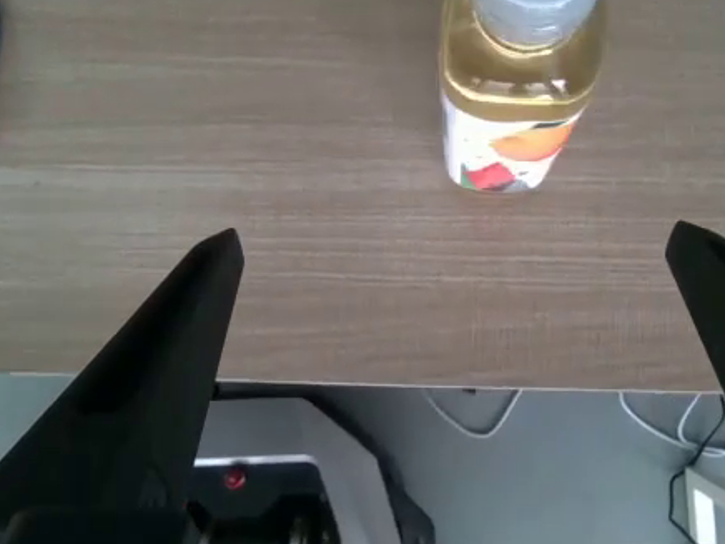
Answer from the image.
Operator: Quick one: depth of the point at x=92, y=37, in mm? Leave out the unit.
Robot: 383
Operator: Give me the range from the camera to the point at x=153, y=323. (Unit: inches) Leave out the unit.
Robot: 3.7
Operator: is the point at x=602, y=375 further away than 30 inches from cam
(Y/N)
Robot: N
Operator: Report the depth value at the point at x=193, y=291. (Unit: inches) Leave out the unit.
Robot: 4.0
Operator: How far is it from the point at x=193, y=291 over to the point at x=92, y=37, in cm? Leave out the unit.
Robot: 35.8
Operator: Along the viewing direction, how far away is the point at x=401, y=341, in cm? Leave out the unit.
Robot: 32.4
